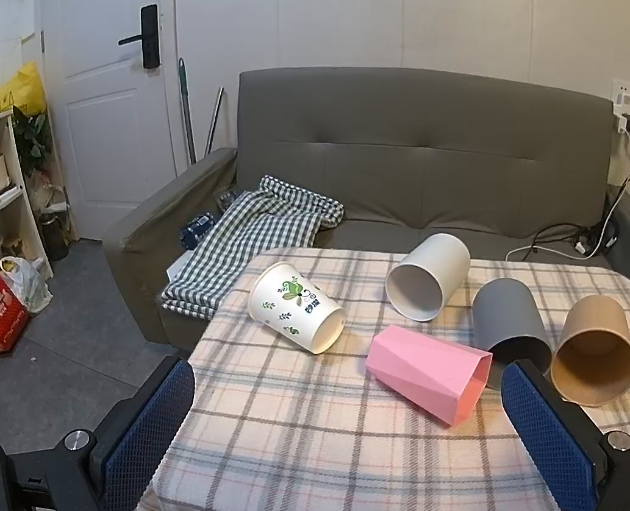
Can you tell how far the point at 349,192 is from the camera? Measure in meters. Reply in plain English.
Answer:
From the look of it, the point at 349,192 is 1.084 m from the camera.
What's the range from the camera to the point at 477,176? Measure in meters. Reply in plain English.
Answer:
From the look of it, the point at 477,176 is 0.964 m from the camera.
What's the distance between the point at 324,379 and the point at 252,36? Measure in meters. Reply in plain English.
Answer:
The Euclidean distance from the point at 324,379 to the point at 252,36 measures 1.129 m.
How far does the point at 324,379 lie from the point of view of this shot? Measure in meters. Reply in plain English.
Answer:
The camera sees the point at 324,379 at a depth of 0.337 m.
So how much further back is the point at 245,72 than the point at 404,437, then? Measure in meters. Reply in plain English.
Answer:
Seen from the camera, the point at 245,72 lies further off than the point at 404,437 by about 0.823 m.
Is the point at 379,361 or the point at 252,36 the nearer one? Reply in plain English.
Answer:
Comparing the point at 379,361 and the point at 252,36, the smaller distance from the camera belongs to the point at 379,361.
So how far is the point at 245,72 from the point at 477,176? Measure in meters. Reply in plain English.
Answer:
The point at 245,72 and the point at 477,176 sit about 0.789 m from each other.
